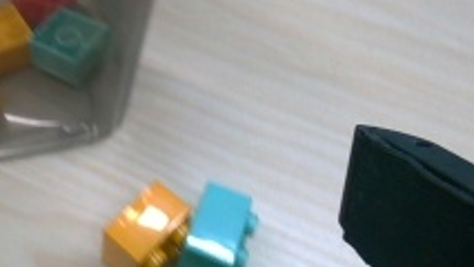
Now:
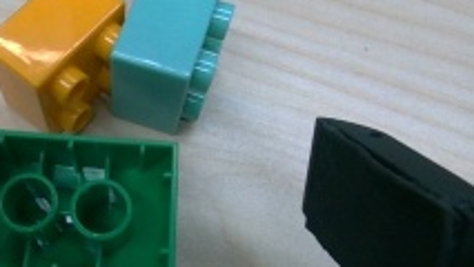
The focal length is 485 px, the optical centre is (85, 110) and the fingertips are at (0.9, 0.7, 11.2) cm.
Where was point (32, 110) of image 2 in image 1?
out of view
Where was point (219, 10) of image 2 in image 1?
[249, 218]
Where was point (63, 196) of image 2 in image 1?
out of view
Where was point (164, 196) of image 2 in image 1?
out of view
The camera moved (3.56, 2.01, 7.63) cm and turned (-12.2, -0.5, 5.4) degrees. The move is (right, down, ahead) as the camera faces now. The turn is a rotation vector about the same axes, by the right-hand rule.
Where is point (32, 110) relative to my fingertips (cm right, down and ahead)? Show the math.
Same point in image 1: out of view, so can't triangulate
Estimated depth ≈ 12.6 cm
Right of the camera = (x − centre x) × depth ÷ focal length = (32 − 85) × 12.6 ÷ 485 = -1.4 cm
Down from the camera = (y − centre y) × depth ÷ focal length = (110 − 110) × 12.6 ÷ 485 = 0.0 cm
Offset = (right, down, depth) − fingertips = (-1.4, 0.0, 12.6) − (0.9, 0.7, 11.2) = (-2.3, -0.7, 1.4) cm
Would the fingertips close on that exact spot? no
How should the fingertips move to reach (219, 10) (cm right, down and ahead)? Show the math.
Same point in image 1: (249, 218)
Lens distortion: small
With the camera's turn undone = (249, 218) rotated by (12.2, 0.5, -5.4) degrees = (255, 98)
Parallax in y = 98 − 10 = 88 px
Pixels from centre = 98 − 110 = -12 px
Depth = (focal length × move down − pixels from centre × move ahead) ÷ parallax = (485 × 2.01 − (-12) × 7.63) ÷ 88 = (974.85 − (-91.56)) ÷ 88 = 1066.41 ÷ 88 = 12.1 cm
Right of the camera = (x − centre x) × depth ÷ focal length = (219 − 85) × 12.1 ÷ 485 = 3.3 cm
Down from the camera = (y − centre y) × depth ÷ focal length = (10 − 110) × 12.1 ÷ 485 = -2.5 cm
Offset = (right, down, depth) − fingertips = (3.3, -2.5, 12.1) − (0.9, 0.7, 11.2) = (2.4, -3.2, 0.9) cm
Would the fingertips close on that exact spot? no
